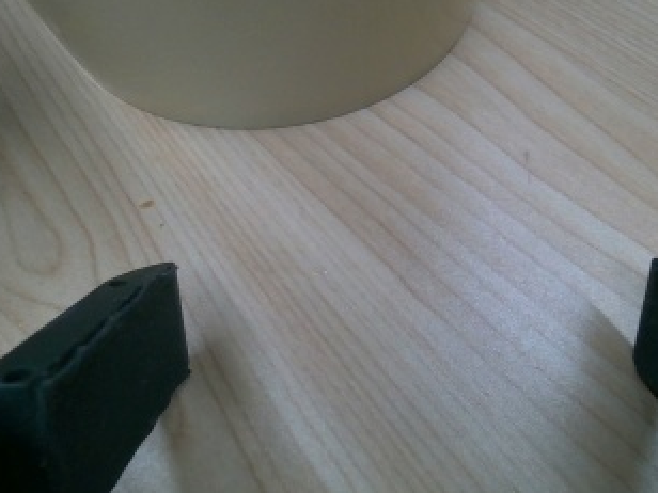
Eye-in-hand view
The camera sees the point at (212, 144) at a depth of 12.4 centimeters.
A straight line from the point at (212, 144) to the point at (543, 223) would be 8.6 centimeters long.
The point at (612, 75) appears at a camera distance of 12.4 centimeters.
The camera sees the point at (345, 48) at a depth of 10.5 centimeters.
